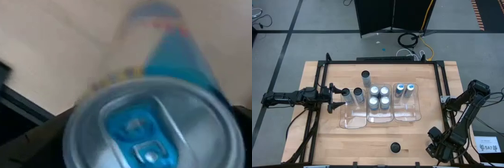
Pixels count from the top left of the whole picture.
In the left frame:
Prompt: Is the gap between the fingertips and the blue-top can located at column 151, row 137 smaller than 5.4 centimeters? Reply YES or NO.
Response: YES

